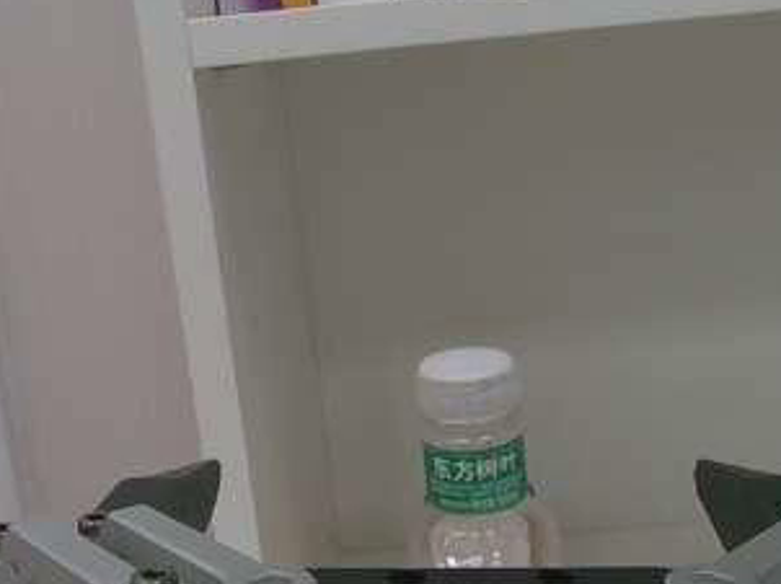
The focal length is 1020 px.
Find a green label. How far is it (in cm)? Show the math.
Position in the image: (487, 479)
Edges: (428, 482), (526, 473)
Apparent size = sqrt((526 - 428)^2 + (482 - 473)^2) = 98 px
Actual size ≈ 3.9 cm
Depth = focal length * actual size / apparent size = 1020 * 3.9 / 98 = 40.6 cm
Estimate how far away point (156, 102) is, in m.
0.381
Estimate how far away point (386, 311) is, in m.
0.646
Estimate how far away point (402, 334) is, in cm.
64.9
